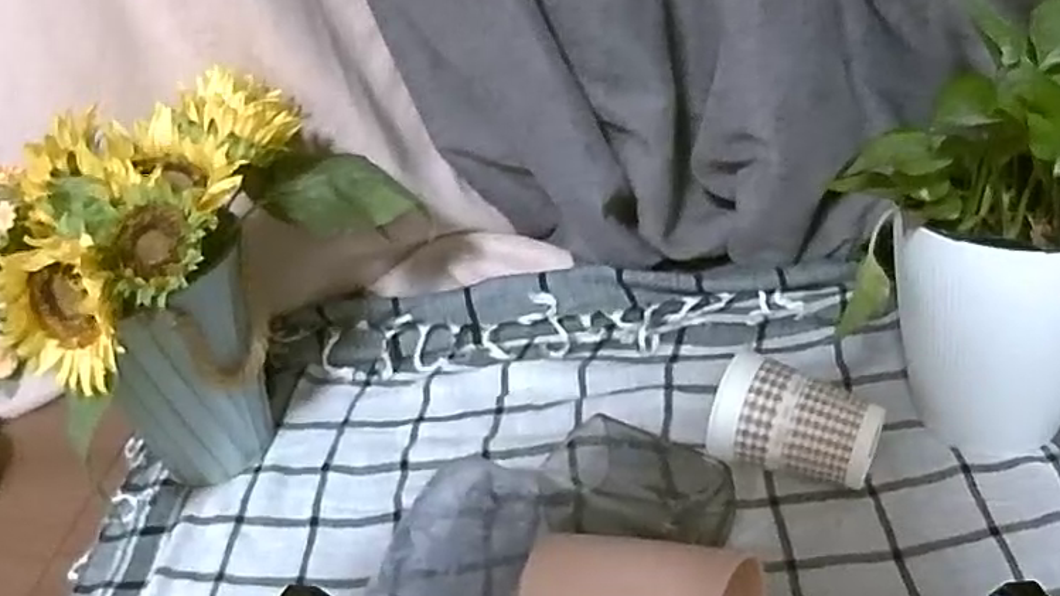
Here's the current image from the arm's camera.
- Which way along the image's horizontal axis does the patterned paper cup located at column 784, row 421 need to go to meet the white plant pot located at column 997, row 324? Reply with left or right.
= right
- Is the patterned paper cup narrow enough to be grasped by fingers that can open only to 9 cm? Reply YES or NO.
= YES
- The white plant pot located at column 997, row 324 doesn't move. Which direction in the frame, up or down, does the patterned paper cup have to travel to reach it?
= up
